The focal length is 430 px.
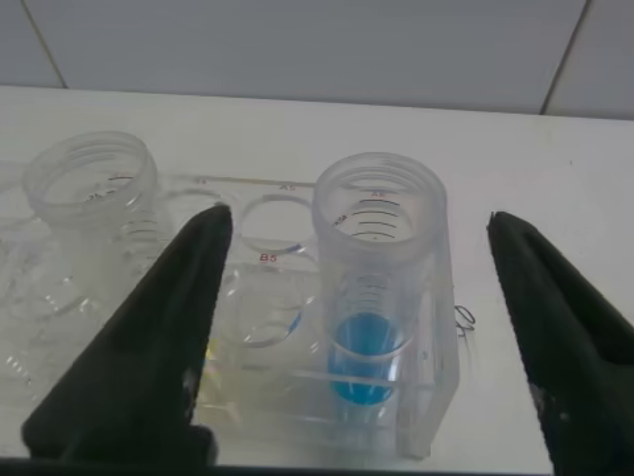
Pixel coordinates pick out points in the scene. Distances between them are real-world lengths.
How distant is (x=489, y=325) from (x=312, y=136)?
0.18 m

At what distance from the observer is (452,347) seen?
0.20 meters

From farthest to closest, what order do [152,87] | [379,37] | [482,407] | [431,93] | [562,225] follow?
[152,87]
[431,93]
[379,37]
[562,225]
[482,407]

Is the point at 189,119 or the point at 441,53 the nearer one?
the point at 441,53

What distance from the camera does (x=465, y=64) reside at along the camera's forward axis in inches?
12.30

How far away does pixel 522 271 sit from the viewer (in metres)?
0.10

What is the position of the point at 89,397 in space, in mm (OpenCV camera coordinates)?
(-36, 25, 68)

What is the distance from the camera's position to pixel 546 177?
282 millimetres

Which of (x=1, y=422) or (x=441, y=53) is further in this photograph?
(x=441, y=53)

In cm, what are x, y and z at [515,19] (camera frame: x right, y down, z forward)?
(13.4, -14.7, 28.5)

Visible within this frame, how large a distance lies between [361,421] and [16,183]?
27.8 cm

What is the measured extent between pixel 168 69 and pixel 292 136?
0.403ft

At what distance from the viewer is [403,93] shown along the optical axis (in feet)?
1.10

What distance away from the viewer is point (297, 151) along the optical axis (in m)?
0.31

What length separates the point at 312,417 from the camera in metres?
0.18

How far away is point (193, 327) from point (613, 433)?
77 millimetres

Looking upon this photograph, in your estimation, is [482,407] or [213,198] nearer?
[482,407]

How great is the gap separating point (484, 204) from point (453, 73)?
0.374ft

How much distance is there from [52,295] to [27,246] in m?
0.05

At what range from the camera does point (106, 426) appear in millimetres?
64

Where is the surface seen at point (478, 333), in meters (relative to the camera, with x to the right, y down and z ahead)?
(0.079, 0.047, 0.207)

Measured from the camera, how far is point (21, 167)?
1.005 feet

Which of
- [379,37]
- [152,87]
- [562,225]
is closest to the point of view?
[562,225]
